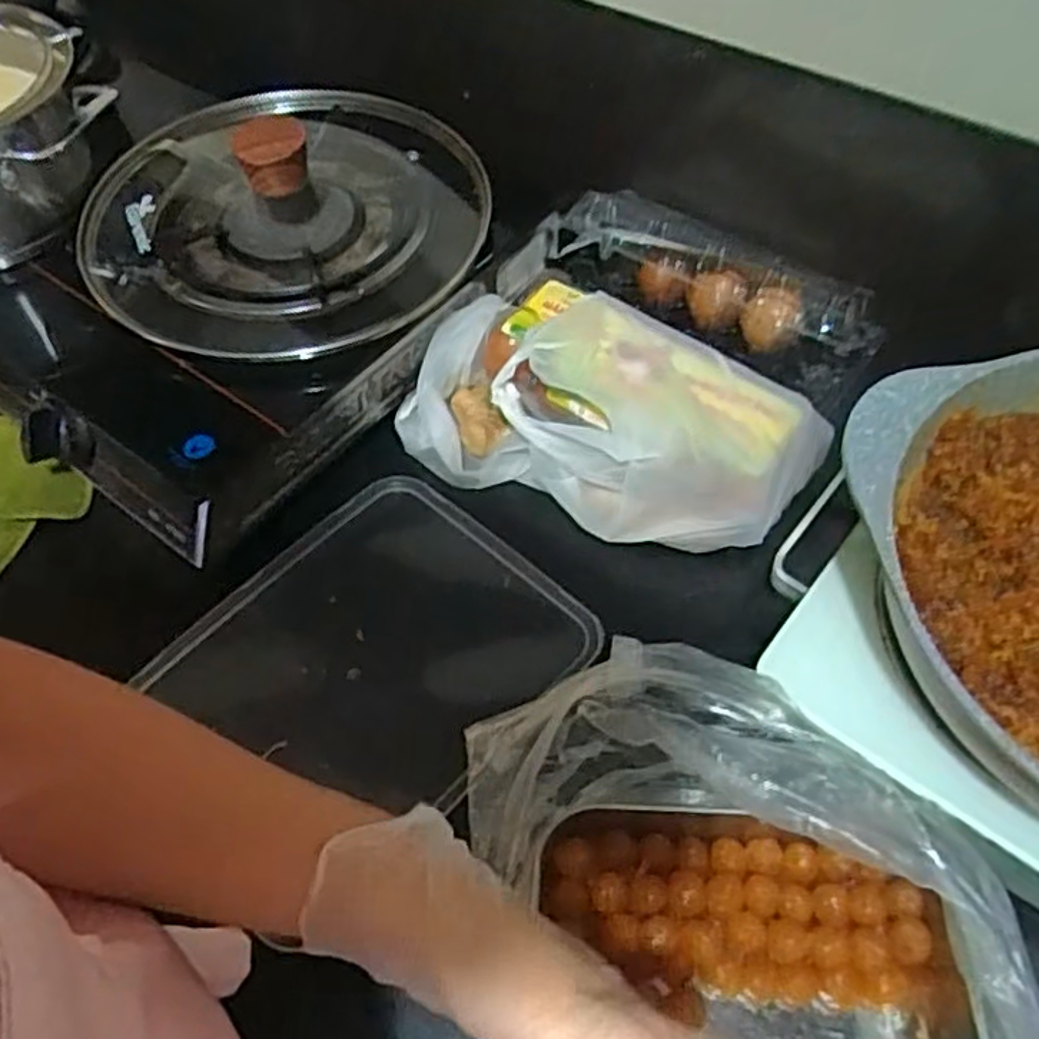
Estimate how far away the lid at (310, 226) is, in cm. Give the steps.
Endpoints: (75, 244), (493, 207)
Physical span ≈ 29.0 cm
Span in pixels = sqrt((493 - 75)^2 + (244 - 207)^2) = 420 px
Focal length ≈ 870 px
Distance = focal length * physical span / span in pixels = 870 * 29.0 / 420 = 60.1 cm
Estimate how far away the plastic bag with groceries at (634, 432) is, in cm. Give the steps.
Endpoints: (431, 338), (787, 508)
Physical span ≈ 26.4 cm
Span in pixels = sqrt((787 - 431)^2 + (508 - 338)^2) = 395 px
Distance = focal length * physical span / span in pixels = 870 * 26.4 / 395 = 58.1 cm
